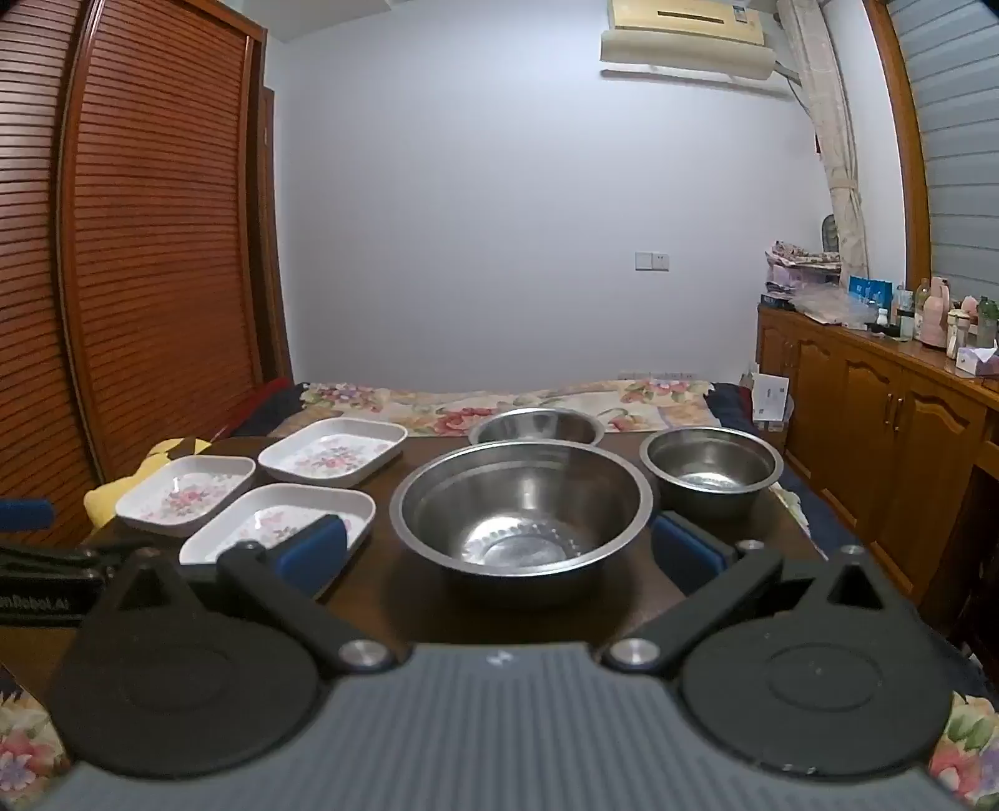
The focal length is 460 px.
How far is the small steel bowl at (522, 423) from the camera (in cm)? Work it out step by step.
Real span ≈ 13.0 cm
Edges: (475, 426), (602, 426)
Apparent span = 602 − 475 = 127 px
Distance from the camera = focal length × real span ÷ apparent span = 460 × 13.0 ÷ 127 = 47.1 cm
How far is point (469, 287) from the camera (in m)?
2.200
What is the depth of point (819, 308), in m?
1.514
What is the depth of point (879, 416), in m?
1.103
